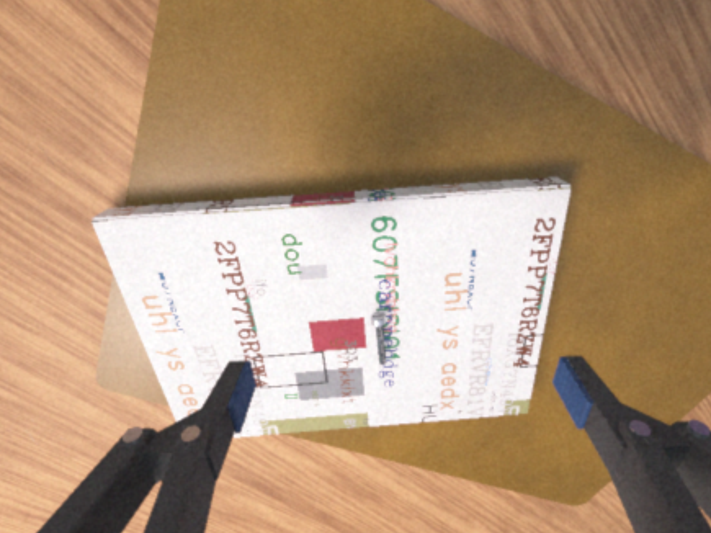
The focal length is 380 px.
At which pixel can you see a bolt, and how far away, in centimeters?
(380, 334), 18.8 centimeters

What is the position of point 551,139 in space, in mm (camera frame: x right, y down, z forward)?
(86, -56, 163)

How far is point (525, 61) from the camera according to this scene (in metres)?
0.149

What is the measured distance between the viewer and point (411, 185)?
6.77 inches

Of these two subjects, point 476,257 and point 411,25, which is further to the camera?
point 476,257

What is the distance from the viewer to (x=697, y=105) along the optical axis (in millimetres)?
159

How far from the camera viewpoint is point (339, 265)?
0.176m

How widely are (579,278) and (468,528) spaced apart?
23.8cm

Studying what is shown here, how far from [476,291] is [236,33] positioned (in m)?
0.149

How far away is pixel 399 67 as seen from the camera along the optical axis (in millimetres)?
149

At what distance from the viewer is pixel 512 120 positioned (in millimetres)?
159

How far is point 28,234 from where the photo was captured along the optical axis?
0.602ft

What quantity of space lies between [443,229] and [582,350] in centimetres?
12.7

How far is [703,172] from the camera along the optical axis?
17.0 cm

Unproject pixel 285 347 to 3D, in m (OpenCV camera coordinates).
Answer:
(-0.036, 0.041, 0.198)

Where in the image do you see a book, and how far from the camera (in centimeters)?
[326,290], 18.2 centimeters

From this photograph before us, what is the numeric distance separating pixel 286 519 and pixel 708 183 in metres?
0.342
